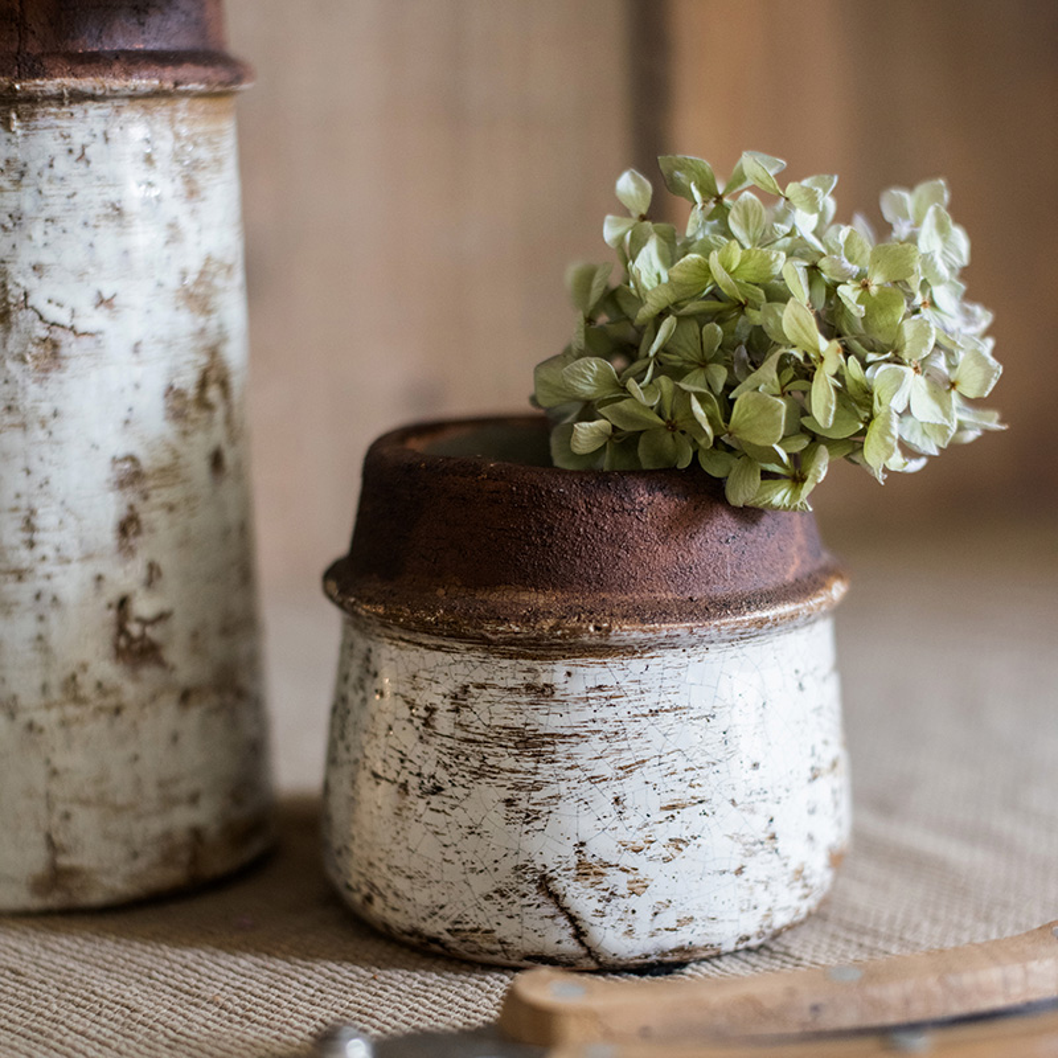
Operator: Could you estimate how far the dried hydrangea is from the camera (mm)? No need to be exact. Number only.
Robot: 411
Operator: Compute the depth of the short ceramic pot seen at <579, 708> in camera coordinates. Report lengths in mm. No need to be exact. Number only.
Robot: 411
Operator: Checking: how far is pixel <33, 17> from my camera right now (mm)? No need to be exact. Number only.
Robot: 425
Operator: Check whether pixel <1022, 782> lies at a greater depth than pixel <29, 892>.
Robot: Yep
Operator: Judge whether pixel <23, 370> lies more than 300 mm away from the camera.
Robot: Yep
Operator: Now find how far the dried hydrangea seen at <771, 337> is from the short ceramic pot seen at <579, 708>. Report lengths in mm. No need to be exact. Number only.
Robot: 82
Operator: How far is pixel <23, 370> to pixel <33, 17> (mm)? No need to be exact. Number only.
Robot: 72
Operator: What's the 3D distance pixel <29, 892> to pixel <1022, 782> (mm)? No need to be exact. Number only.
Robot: 252
